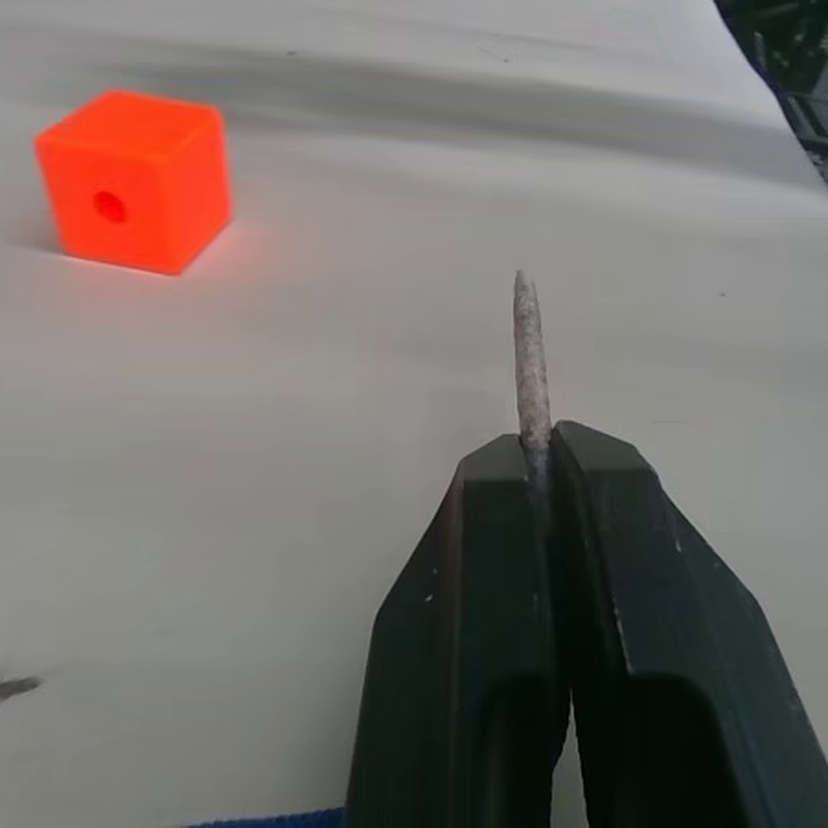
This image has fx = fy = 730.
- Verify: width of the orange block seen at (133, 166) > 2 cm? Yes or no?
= yes
